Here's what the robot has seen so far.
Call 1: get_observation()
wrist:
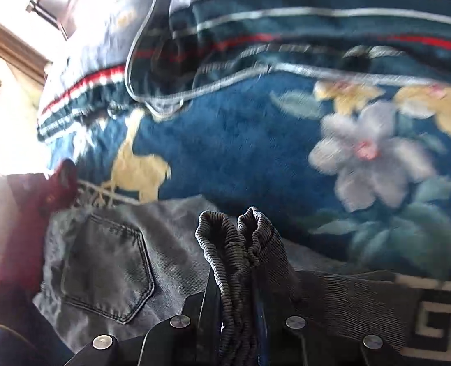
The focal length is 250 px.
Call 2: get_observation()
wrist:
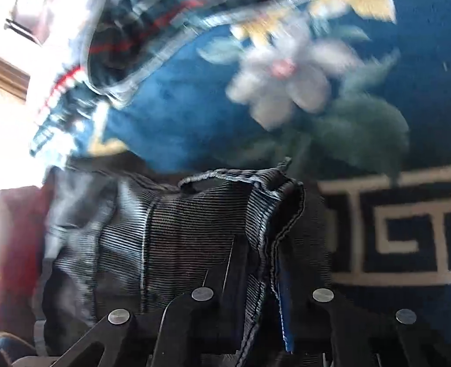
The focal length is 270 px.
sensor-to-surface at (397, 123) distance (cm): 13.8
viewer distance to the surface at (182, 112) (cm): 28.5
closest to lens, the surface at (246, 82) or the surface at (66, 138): surface at (246, 82)
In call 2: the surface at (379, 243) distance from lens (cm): 12.7
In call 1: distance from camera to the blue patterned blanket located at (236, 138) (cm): 28.2
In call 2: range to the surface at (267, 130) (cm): 20.5
